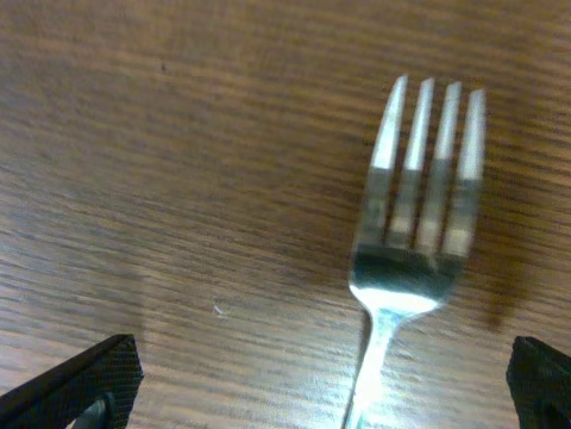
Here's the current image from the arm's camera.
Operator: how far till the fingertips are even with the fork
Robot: 1.4 centimetres.
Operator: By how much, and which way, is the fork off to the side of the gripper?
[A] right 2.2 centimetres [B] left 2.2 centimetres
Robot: A
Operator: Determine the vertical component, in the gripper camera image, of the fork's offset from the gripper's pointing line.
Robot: Up 1.5 centimetres.
